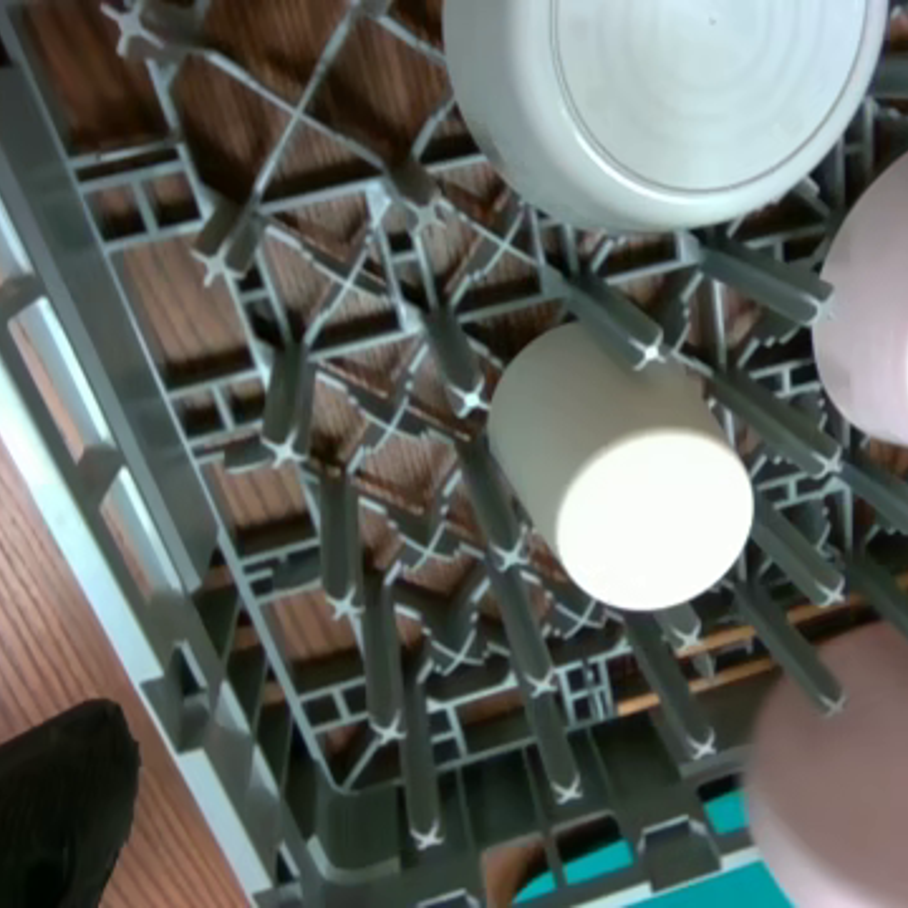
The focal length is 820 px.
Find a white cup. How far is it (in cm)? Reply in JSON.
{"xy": [619, 462], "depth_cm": 21.7}
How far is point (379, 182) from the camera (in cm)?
26.9
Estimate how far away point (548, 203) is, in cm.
24.0
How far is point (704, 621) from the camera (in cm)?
37.1
